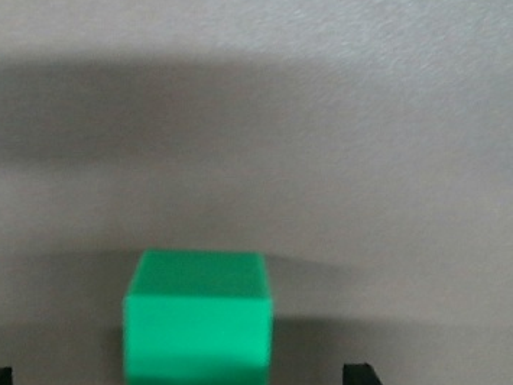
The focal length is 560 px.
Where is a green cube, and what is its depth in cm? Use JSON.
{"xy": [195, 335], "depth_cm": 13.0}
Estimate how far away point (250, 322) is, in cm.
12.9
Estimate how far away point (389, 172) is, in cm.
16.0
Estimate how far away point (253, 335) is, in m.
0.130
